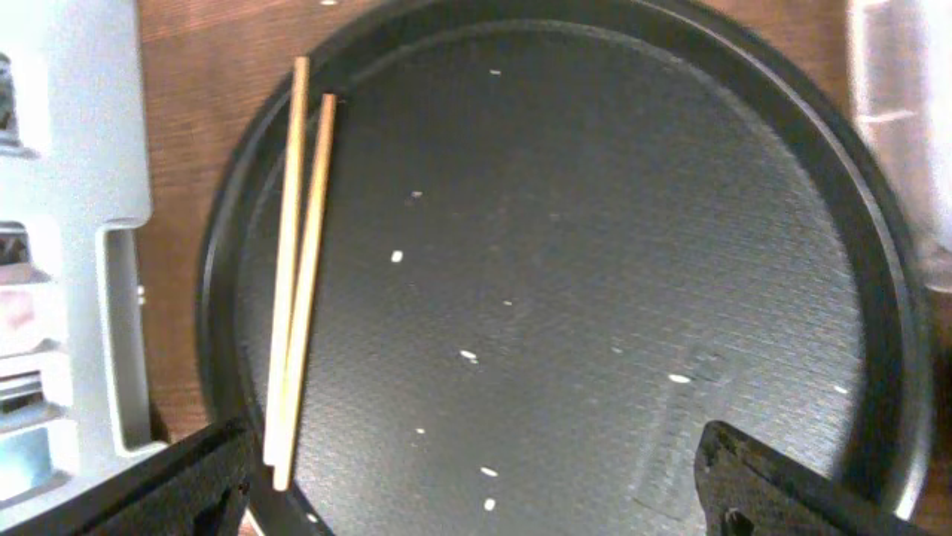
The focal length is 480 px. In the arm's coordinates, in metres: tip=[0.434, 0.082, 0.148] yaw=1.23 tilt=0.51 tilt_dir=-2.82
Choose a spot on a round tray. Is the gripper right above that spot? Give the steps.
Round tray: pixel (616, 273)
Spot straight below the gripper: (573, 329)
Error right in the picture: about 0.020 m
Error up in the picture: about 0.028 m
Picture right, in the arm's axes = (cos(yaw), sin(yaw)) = (cos(1.23), sin(1.23)) = (0.334, 0.942)
Picture up, in the arm's axes = (-sin(yaw), cos(yaw)) = (-0.942, 0.334)
Move = error right * picture right + error up * picture up = 0.020 * (0.334, 0.942) + 0.028 * (-0.942, 0.334) = (-0.020, 0.028) m
Goal = tip + move = (0.434, 0.082) + (-0.020, 0.028) = (0.414, 0.110) m
Distance to move = sqrt((-0.020)^2 + 0.028^2) = 0.034 m
Lined up (within 0.02 m)? 0.034 >= 0.02, so no
